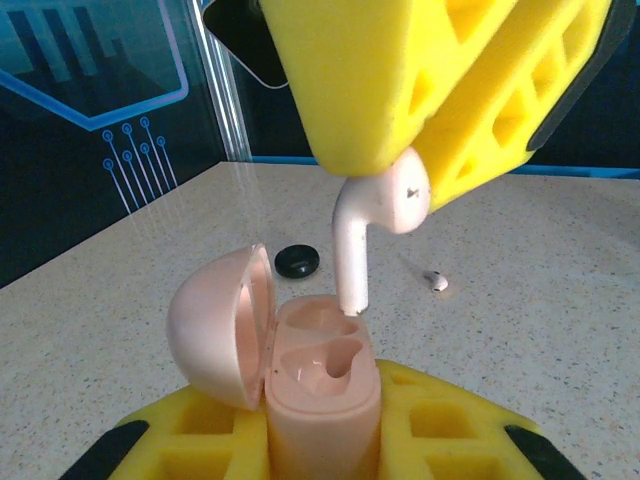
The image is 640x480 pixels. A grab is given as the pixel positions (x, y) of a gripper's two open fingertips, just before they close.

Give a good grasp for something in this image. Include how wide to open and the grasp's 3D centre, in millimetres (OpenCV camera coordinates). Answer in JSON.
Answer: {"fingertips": [[266, 273], [328, 260]], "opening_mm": 69, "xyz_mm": [-24, 30, 425]}

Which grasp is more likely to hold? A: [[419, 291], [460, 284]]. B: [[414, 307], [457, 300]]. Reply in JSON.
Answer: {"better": "A", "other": "misses"}

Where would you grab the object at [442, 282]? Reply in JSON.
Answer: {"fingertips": [[420, 284], [453, 278]]}

